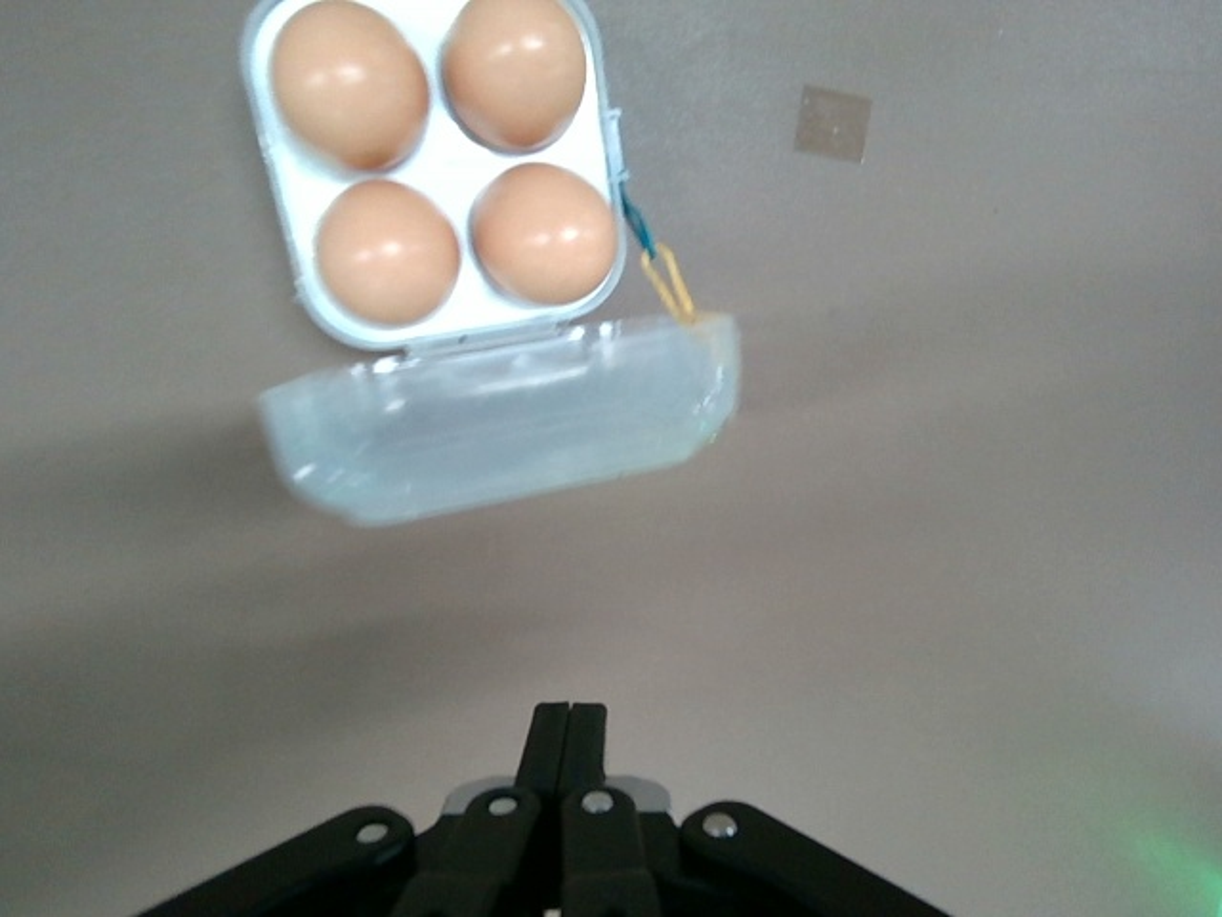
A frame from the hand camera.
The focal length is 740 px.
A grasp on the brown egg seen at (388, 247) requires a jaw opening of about 4 centimeters.
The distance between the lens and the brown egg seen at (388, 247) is 21 centimeters.
